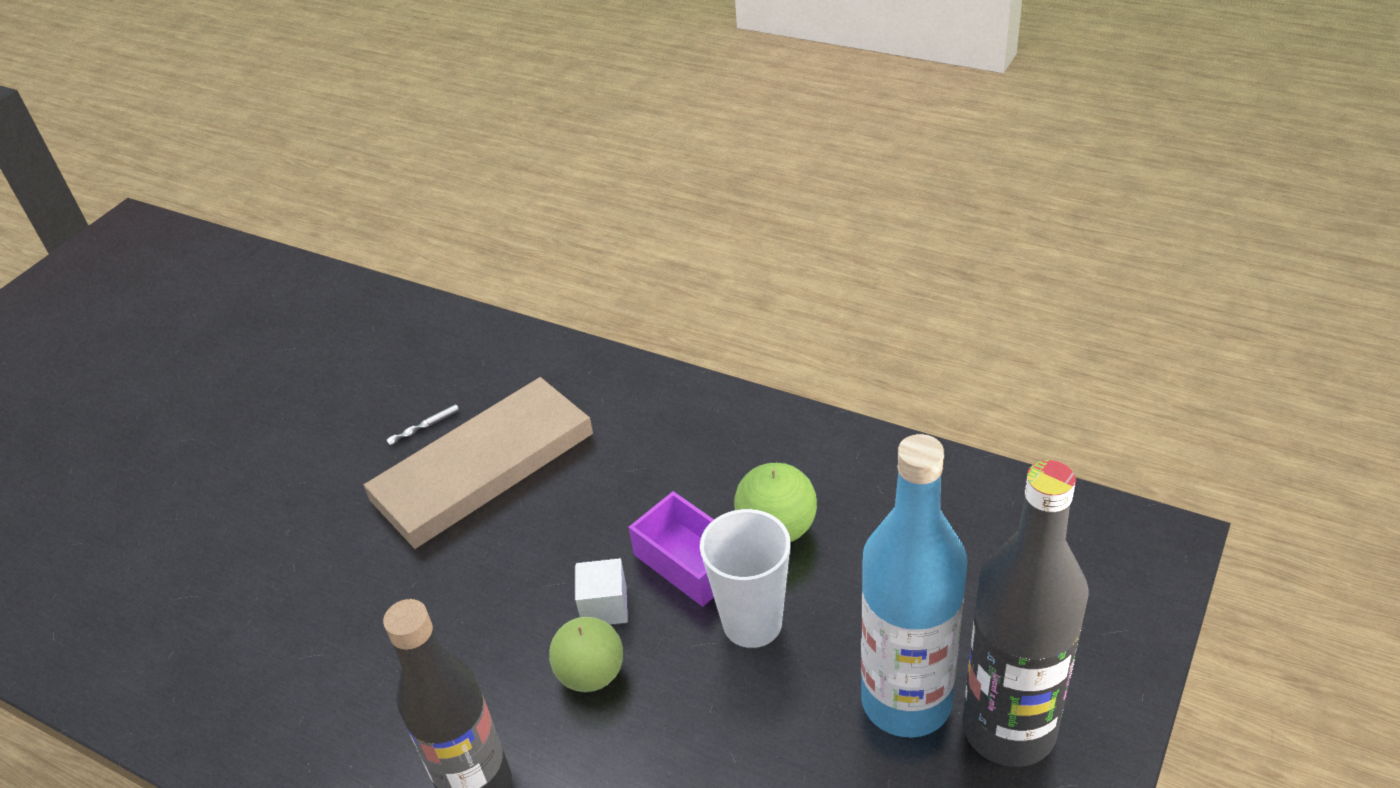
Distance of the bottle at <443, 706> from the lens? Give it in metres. It's about 0.88 meters away.
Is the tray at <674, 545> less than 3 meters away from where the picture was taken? yes
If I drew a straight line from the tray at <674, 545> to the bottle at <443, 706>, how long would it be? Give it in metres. roughly 0.33 meters
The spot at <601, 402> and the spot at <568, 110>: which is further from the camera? The spot at <568, 110>, I'd say.
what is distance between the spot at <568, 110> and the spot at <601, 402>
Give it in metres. Straight line: 2.08 meters.
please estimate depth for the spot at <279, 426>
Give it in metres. Close to 1.33 meters.
